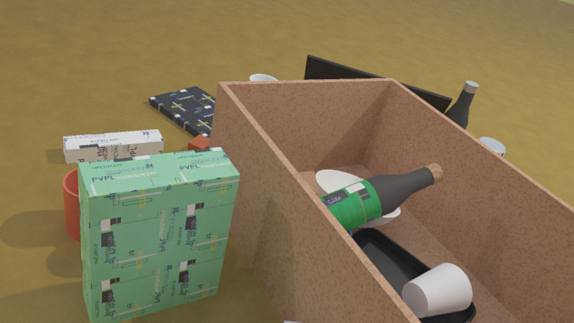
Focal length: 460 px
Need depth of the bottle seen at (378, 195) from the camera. 0.642m from the camera.
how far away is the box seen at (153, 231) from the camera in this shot Roughly 0.547m.
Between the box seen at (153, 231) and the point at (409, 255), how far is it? Looks like 0.468m.
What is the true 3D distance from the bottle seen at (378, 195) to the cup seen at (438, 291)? My estimate is 0.185m.
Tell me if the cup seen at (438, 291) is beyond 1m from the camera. no
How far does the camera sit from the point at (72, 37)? I'd say 1.324m.
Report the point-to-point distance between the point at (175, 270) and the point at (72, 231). Straight line: 0.211m.
